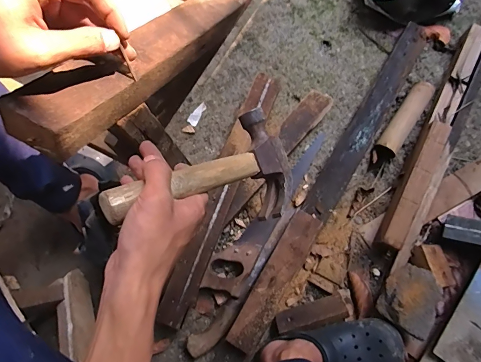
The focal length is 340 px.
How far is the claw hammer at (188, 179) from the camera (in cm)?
34.3
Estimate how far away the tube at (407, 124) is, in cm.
76.2
